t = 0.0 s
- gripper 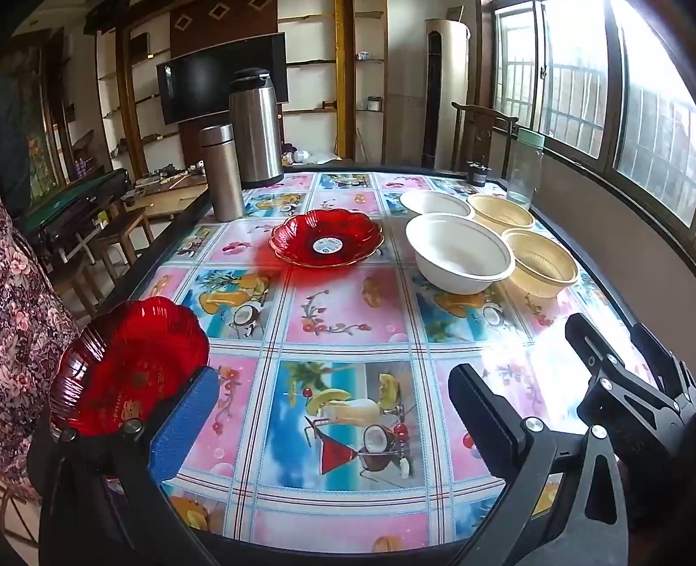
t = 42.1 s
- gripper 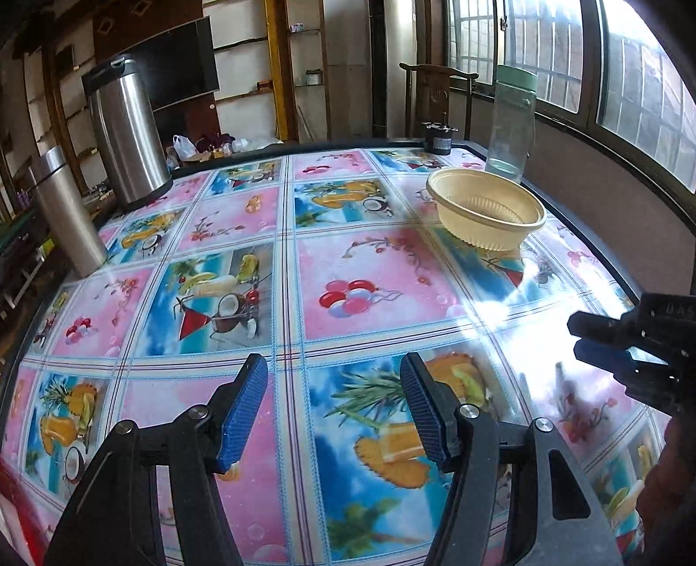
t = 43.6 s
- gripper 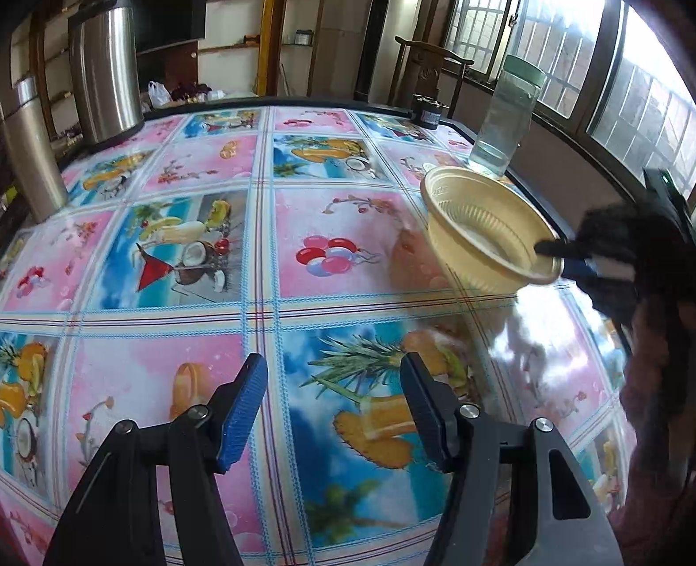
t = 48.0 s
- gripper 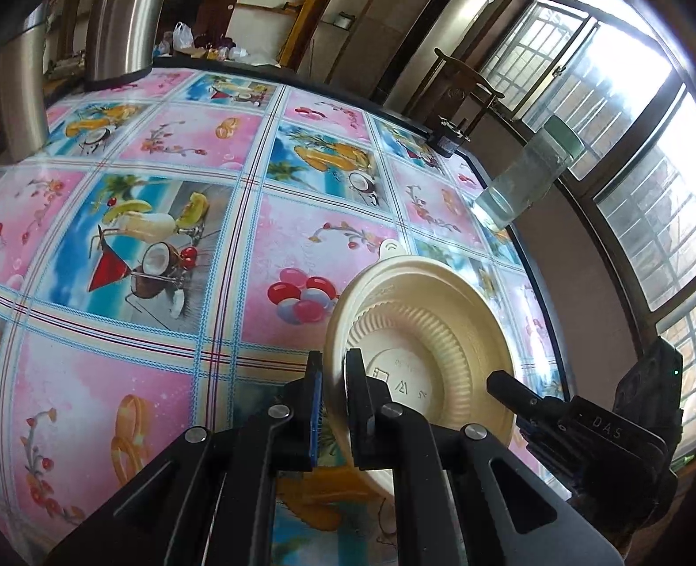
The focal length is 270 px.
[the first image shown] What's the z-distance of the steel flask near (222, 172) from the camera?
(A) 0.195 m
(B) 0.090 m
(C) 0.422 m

(C) 0.422 m

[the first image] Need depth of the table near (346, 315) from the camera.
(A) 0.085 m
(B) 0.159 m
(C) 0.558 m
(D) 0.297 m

(D) 0.297 m

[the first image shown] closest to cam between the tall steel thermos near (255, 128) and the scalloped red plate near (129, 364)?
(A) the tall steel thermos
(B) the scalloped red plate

(B) the scalloped red plate

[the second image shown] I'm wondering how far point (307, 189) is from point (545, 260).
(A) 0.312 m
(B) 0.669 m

(A) 0.312 m

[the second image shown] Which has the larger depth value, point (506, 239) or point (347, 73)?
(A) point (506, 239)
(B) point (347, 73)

(B) point (347, 73)

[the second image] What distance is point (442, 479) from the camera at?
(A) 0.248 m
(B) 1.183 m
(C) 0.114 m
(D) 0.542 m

(C) 0.114 m

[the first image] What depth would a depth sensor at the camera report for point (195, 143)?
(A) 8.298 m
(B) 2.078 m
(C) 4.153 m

(B) 2.078 m

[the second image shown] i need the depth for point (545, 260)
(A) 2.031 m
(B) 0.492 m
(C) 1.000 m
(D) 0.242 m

(D) 0.242 m

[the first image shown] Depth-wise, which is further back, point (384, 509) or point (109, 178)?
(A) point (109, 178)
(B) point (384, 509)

(A) point (109, 178)

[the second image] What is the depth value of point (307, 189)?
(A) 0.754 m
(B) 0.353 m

(B) 0.353 m

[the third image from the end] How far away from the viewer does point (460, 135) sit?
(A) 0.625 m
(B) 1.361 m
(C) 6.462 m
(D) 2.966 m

(B) 1.361 m

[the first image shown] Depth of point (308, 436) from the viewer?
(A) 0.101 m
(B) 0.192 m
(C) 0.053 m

(B) 0.192 m

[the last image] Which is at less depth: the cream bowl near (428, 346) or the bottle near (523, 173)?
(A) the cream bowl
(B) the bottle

(A) the cream bowl

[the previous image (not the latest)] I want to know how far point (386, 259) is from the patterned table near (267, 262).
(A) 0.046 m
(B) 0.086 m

(B) 0.086 m

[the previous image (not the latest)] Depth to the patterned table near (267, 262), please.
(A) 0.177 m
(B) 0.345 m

(A) 0.177 m

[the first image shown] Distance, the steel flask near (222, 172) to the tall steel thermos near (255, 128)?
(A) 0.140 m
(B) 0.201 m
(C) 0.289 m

(B) 0.201 m

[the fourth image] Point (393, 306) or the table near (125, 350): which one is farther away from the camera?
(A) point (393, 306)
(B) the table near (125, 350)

(A) point (393, 306)

